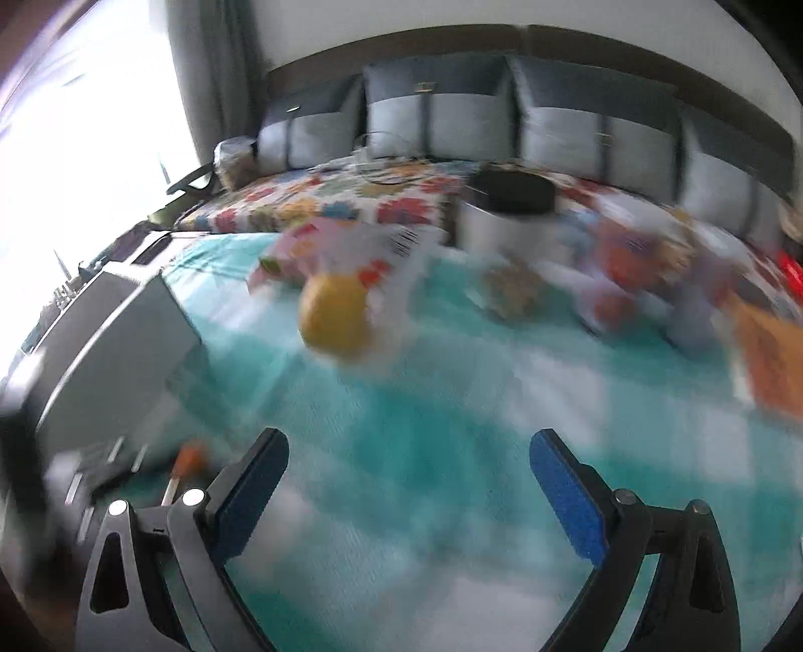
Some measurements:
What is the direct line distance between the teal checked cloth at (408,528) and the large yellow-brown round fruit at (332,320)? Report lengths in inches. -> 6.0 in
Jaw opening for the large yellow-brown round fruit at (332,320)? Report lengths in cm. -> 5.4 cm
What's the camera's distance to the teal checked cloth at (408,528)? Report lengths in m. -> 0.156 m
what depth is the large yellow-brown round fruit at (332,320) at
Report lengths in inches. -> 8.8 in
